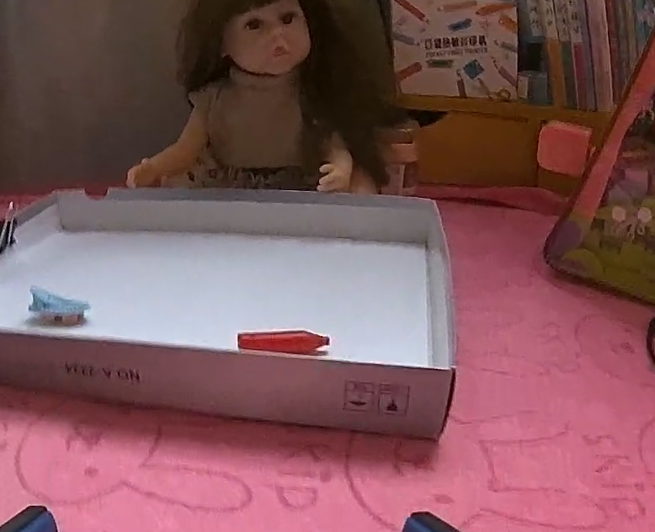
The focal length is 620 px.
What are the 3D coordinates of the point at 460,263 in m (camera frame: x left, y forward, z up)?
(-0.094, 0.437, 0.003)

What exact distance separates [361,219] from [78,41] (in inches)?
13.81

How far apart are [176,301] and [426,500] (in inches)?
7.96

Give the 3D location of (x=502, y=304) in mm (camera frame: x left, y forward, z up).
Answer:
(-109, 380, -21)

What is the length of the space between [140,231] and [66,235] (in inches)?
2.38

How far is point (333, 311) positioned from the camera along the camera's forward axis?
360mm

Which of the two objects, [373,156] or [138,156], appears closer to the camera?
[373,156]

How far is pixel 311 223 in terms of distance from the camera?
0.46 m

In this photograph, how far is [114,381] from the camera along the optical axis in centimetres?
26.5

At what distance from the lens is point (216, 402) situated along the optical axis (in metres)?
0.26

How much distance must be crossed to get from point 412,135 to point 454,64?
0.09 meters

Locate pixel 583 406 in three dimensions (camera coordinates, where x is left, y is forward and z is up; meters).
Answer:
(-0.126, 0.282, -0.063)

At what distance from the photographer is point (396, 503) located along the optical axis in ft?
0.73

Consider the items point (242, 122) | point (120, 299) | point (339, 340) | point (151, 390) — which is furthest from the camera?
point (242, 122)

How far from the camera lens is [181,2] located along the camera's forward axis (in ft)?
1.82

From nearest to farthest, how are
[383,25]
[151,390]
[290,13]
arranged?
1. [151,390]
2. [290,13]
3. [383,25]

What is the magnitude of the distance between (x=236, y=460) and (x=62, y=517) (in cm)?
7.3

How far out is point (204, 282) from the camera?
393 millimetres

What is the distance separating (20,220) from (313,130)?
0.783ft

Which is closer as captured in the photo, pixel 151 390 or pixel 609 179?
pixel 151 390

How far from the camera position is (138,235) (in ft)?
1.53

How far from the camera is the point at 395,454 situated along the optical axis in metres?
0.25

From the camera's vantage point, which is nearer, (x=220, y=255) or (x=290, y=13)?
(x=220, y=255)
